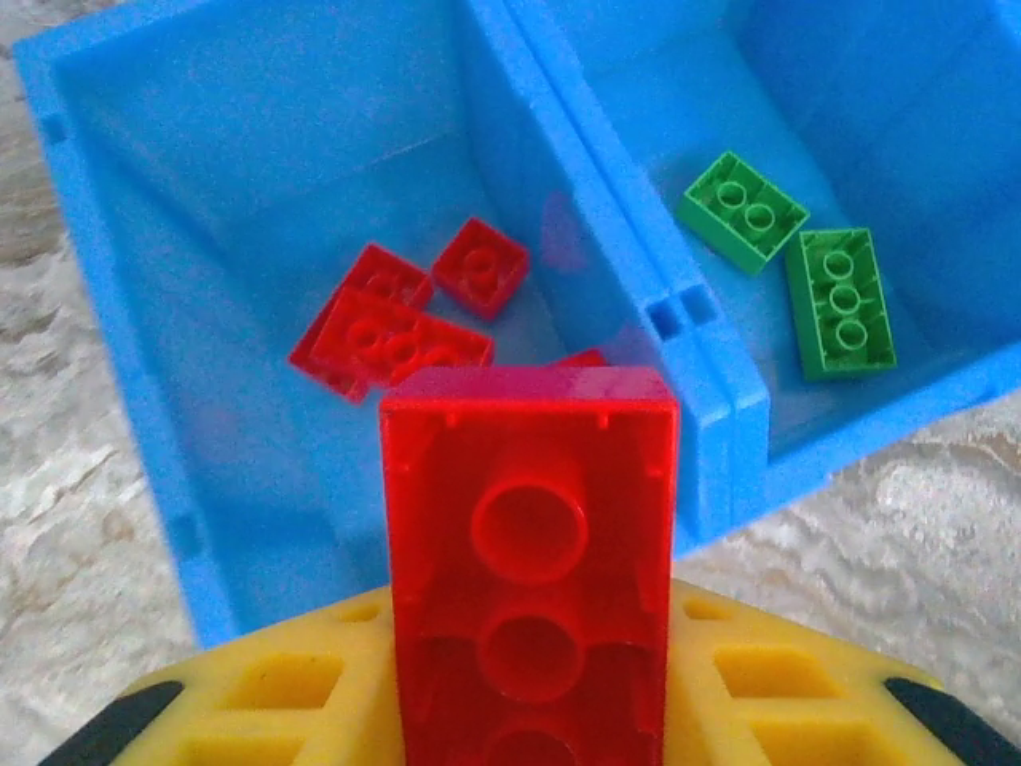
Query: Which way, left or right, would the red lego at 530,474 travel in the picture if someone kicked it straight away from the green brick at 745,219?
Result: left
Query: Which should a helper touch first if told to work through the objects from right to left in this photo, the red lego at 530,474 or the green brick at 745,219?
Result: the green brick
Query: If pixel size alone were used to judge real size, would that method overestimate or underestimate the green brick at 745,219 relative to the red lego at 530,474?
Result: underestimate
